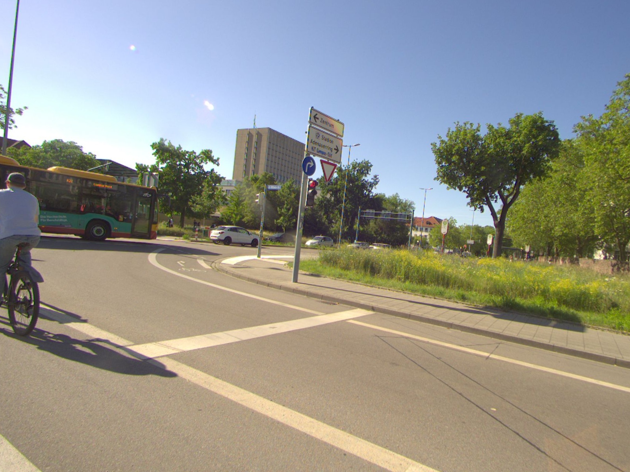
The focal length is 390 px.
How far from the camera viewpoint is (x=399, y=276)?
1409 cm

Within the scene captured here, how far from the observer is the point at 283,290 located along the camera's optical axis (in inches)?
445

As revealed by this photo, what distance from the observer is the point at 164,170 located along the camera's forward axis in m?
53.7

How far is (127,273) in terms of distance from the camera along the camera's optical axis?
1104cm

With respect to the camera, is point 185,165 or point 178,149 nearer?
point 178,149

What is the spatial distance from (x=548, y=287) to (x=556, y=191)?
36751 millimetres

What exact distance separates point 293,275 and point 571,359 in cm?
926

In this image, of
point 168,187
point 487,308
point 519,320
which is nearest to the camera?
point 519,320

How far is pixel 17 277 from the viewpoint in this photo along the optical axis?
15.8ft

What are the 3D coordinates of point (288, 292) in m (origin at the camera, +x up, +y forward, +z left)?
(-1.56, 11.16, 0.75)

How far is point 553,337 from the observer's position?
7943 mm

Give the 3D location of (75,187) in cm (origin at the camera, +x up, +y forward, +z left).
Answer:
(209, 1806, 1063)

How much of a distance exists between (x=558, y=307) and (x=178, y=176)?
48.7 meters

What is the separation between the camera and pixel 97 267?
37.6 ft

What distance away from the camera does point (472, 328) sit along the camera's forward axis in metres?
8.21

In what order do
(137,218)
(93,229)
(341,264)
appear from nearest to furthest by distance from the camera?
(341,264)
(93,229)
(137,218)

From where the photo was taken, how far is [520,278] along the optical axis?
13485 millimetres

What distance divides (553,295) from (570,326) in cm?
214

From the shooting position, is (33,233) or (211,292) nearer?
(33,233)

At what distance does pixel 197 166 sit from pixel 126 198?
132 ft

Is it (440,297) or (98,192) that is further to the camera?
(98,192)

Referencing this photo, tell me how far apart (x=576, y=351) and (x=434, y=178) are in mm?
20522

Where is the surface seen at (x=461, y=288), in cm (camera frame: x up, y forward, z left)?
(-172, 1276, -494)
